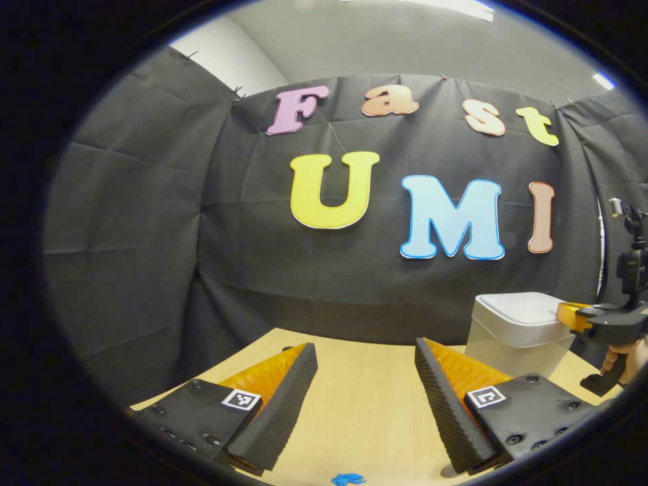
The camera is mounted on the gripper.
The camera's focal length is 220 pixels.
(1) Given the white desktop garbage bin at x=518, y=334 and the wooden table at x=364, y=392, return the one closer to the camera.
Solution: the white desktop garbage bin
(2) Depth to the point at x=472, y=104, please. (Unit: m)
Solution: roughly 0.626 m
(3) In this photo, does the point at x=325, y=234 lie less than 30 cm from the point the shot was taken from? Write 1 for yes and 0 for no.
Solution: 0
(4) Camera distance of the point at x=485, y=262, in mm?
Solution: roughly 622 mm
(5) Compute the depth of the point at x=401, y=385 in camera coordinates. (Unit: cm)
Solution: roughly 44.0 cm
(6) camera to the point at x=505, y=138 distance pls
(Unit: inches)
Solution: roughly 23.0 in
